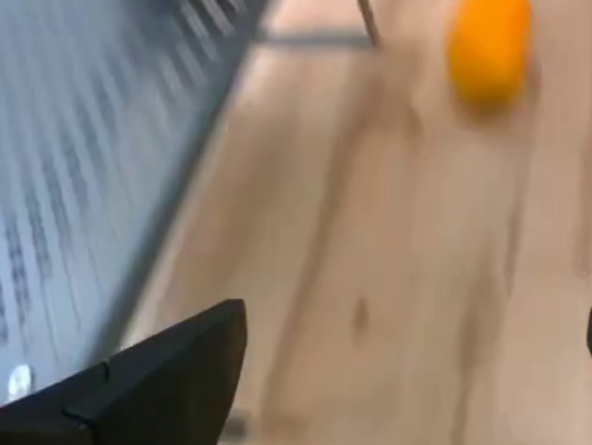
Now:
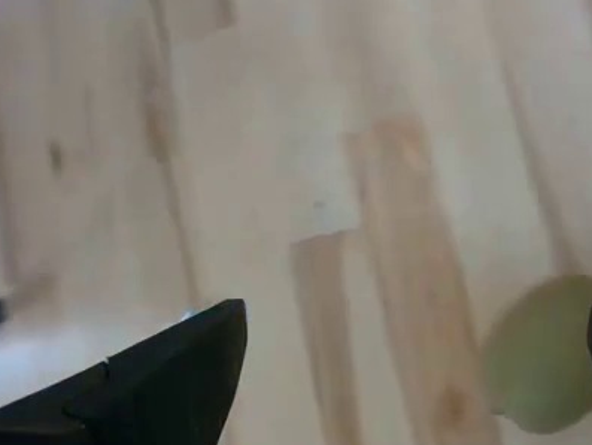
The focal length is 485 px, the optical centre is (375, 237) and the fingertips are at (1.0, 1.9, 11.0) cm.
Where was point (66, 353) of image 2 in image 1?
out of view
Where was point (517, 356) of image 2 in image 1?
out of view
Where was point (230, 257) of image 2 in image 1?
out of view
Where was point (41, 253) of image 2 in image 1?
[305, 399]
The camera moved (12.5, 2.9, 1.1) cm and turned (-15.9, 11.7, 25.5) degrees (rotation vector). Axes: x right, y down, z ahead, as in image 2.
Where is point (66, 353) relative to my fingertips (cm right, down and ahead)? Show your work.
Same point in image 1: out of view, so can't triangulate
Depth by eye ≈ 27.4 cm
Right of the camera ≈ -17.7 cm
Down from the camera ≈ 6.6 cm
From the fingertips = (right, down, depth) - fingertips = (-17.7, 6.6, 27.4) - (1.0, 1.9, 11.0) = (-18.7, 4.7, 16.4) cm
Is that point where the fingertips would close? no
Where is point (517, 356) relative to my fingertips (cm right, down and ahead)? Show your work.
Same point in image 1: out of view, so can't triangulate
Depth by eye ≈ 22.4 cm
Right of the camera = (x - centre x) · depth / focal length = (517 - 375) · 22.4 / 485 = 6.6 cm
Down from the camera = (y - centre y) · depth / focal length = (356 - 237) · 22.4 / 485 = 5.5 cm
From the fingertips = (right, down, depth) - fingertips = (6.6, 5.5, 22.4) - (1.0, 1.9, 11.0) = (5.6, 3.6, 11.4) cm
Is that point where the fingertips would close? no
